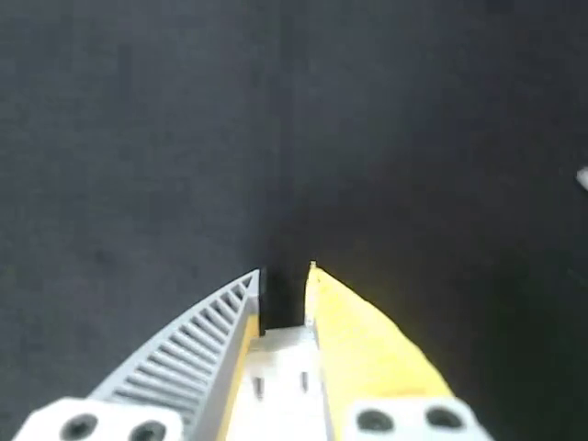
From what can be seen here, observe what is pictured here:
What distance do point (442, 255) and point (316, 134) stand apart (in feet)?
0.154

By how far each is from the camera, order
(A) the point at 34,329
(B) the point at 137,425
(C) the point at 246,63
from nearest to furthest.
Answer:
(B) the point at 137,425, (C) the point at 246,63, (A) the point at 34,329

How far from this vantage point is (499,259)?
0.368 ft

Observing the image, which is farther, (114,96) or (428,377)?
(114,96)

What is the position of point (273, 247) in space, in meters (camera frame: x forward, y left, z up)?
(0.117, 0.003, -0.009)

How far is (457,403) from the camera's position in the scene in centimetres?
7.5

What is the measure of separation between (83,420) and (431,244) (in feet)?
0.289

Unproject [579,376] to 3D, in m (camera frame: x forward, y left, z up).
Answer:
(0.120, -0.085, -0.046)

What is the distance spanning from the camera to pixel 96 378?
130mm

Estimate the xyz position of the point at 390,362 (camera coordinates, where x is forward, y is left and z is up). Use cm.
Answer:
(9.1, -2.3, -3.2)

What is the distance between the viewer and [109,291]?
124 mm

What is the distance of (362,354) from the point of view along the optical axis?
0.308 ft

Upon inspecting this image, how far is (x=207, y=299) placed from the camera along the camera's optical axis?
4.12 inches

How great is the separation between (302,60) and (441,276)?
68 millimetres

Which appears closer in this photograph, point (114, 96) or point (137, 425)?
point (137, 425)

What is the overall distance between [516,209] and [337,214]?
0.149ft

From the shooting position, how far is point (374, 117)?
0.343 ft

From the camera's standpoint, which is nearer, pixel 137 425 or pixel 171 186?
pixel 137 425

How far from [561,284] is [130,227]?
0.120 meters

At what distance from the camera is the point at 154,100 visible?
0.363 feet

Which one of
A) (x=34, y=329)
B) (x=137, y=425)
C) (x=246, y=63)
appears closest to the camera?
(x=137, y=425)

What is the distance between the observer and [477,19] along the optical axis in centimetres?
9.8

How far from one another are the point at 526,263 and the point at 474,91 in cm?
4.8
